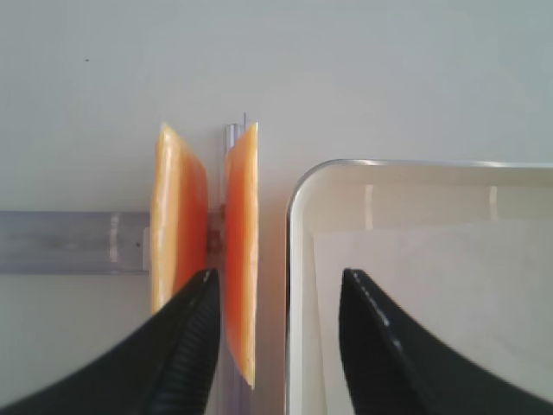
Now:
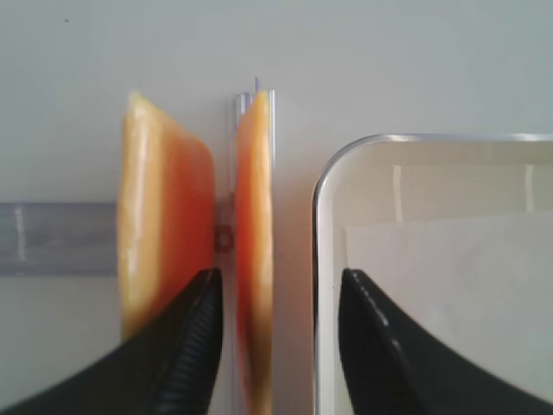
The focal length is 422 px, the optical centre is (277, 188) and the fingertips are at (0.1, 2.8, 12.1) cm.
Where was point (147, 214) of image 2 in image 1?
[170, 221]
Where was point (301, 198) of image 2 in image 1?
[276, 209]
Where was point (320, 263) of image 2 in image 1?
[291, 263]
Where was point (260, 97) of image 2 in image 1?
[251, 126]
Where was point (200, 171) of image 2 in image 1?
[199, 186]
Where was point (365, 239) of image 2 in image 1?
[330, 244]
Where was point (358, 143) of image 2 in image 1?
[325, 165]
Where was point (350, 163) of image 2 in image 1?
[318, 181]
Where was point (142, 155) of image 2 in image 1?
[168, 171]
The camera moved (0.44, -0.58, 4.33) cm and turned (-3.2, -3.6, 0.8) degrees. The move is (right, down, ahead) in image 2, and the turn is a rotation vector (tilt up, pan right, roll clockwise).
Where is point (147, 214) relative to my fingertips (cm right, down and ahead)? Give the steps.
Same point in image 1: (170, 221)
Lens distortion: small
Without the rotation = (170, 221) rotated by (3.2, 3.6, -0.8) degrees = (198, 198)
Disparity in x = 198 − 147 = 51 px
Pixels from centre = 198 − 277 = -79 px
Depth = (focal length × move right − pixels from centre × move ahead) ÷ disparity = (422 × 0.44 − (-79) × 4.33) ÷ 51 = (185.68 − (-342.07)) ÷ 51 = 527.75 ÷ 51 = 10.3 cm
Right of the camera = (x − centre x) × depth ÷ focal length = (147 − 277) × 10.3 ÷ 422 = -3.2 cm
Down from the camera = (y − centre y) × depth ÷ focal length = (214 − 188) × 10.3 ÷ 422 = 0.6 cm
Offset = (right, down, depth) − fingertips = (-3.2, 0.6, 10.3) − (0.1, 2.8, 12.1) = (-3.3, -2.2, -1.8) cm
Would the fingertips close on that exact spot? no
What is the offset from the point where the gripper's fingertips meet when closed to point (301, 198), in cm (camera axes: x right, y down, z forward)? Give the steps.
Same point in image 1: (276, 209)
Lens distortion: small, but the shift is too small to rely on once the turn is undone
Depth by eye ≈ 19.7 cm
Right of the camera = (x − centre x) × depth ÷ focal length = (301 − 277) × 19.7 ÷ 422 = 1.1 cm
Down from the camera = (y − centre y) × depth ÷ focal length = (198 − 188) × 19.7 ÷ 422 = 0.5 cm
Offset = (right, down, depth) − fingertips = (1.1, 0.5, 19.7) − (0.1, 2.8, 12.1) = (1.0, -2.3, 7.6) cm
Would the fingertips close on that exact spot? no
